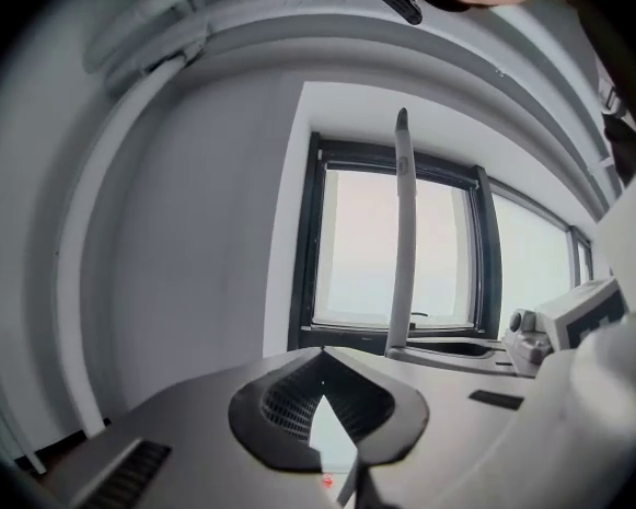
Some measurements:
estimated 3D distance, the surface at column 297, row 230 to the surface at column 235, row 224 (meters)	0.25
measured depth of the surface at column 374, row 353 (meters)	0.55
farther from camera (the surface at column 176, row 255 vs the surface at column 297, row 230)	surface at column 297, row 230
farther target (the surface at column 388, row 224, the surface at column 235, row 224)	surface at column 388, row 224
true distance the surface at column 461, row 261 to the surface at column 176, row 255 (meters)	1.11
